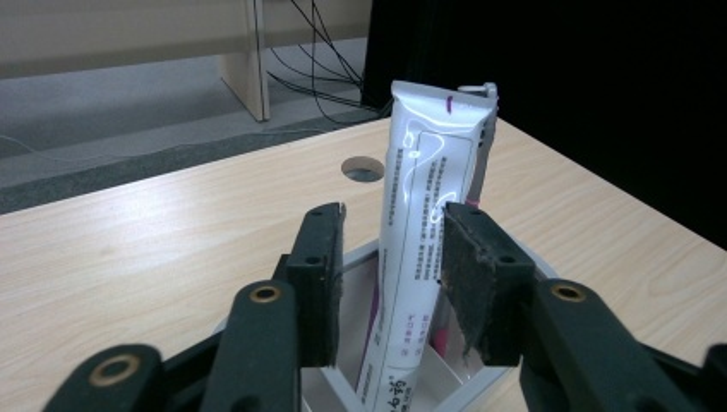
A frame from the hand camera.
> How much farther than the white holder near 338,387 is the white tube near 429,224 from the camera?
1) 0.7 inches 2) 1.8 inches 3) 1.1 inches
3
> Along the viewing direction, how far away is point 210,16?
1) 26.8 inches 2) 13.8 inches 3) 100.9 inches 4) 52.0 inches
4
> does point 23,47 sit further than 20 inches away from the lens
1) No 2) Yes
2
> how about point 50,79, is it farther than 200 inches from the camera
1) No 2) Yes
1
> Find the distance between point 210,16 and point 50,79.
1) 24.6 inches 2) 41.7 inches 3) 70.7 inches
2
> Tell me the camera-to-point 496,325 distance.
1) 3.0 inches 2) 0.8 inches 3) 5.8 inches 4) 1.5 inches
1
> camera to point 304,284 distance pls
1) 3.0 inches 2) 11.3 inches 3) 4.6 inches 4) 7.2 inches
1
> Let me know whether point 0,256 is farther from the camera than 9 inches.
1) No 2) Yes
2
